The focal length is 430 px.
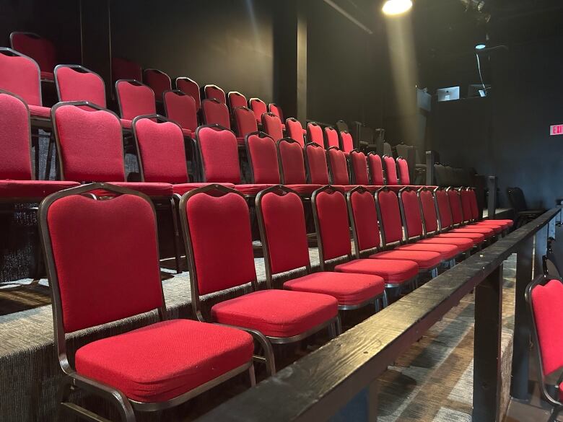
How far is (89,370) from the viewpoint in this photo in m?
0.77

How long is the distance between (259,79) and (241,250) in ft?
12.7

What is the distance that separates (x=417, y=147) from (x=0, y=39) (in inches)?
243

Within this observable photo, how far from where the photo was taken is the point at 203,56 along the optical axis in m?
4.09

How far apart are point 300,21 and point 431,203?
3.13 metres

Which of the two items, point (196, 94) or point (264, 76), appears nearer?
point (196, 94)

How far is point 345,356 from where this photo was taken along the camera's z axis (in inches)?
15.8

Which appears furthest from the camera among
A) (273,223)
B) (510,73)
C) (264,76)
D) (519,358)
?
(510,73)

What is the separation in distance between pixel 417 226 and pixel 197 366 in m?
2.12

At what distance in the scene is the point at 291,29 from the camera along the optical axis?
4992mm

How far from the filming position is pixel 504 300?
2408 mm

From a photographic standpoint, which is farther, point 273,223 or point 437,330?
point 437,330

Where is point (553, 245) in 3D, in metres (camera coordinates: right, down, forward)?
(2.12, 0.27, 3.31)

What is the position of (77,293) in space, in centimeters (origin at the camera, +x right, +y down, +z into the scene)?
(-42, 17, 87)

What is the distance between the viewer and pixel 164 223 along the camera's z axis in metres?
2.11

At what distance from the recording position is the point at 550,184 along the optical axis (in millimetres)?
6484

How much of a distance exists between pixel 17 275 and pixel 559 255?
11.3 ft

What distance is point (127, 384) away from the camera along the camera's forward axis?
702 millimetres

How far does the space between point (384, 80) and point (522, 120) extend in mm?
2272

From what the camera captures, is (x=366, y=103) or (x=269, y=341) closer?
(x=269, y=341)

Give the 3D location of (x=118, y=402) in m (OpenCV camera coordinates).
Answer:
(-0.26, 0.31, 0.69)

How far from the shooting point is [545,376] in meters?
1.28

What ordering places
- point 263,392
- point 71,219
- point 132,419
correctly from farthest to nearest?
point 71,219 > point 132,419 > point 263,392
